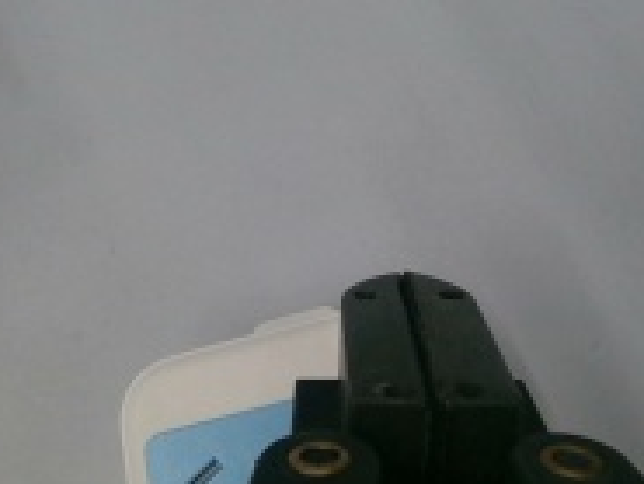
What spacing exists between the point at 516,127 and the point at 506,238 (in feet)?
0.098

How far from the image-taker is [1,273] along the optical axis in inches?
7.82

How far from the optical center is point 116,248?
19.5 centimetres

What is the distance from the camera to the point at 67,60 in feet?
0.724

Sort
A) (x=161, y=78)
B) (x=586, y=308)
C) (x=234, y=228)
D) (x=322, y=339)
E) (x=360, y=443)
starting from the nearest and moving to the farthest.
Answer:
(x=360, y=443) < (x=322, y=339) < (x=586, y=308) < (x=234, y=228) < (x=161, y=78)

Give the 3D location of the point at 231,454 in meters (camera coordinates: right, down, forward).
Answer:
(-0.017, 0.040, 0.142)

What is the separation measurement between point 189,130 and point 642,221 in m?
0.116

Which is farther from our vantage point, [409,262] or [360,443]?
[409,262]

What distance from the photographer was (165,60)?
0.215 m

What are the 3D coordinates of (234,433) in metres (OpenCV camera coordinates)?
(-0.017, 0.037, 0.143)

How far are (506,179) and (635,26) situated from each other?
53 millimetres

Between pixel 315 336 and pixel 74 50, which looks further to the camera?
pixel 74 50

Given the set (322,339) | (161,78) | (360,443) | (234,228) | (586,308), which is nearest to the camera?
(360,443)

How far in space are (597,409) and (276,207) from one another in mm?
89

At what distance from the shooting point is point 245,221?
0.192 meters

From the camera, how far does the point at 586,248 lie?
0.573 feet

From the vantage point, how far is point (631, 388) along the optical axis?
0.531 feet

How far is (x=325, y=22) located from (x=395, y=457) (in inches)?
6.33

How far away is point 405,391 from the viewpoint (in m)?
0.072

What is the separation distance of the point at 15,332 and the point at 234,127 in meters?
0.077

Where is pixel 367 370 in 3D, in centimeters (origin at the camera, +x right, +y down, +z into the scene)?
(0.5, 1.3, 7.6)

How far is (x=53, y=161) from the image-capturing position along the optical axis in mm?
209

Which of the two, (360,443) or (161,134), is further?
(161,134)
